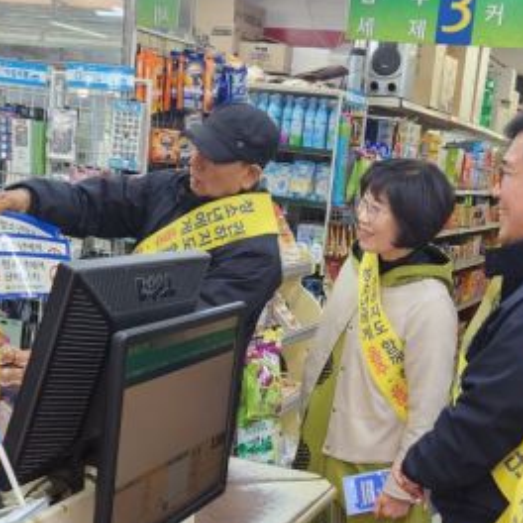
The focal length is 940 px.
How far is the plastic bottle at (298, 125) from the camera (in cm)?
546.1
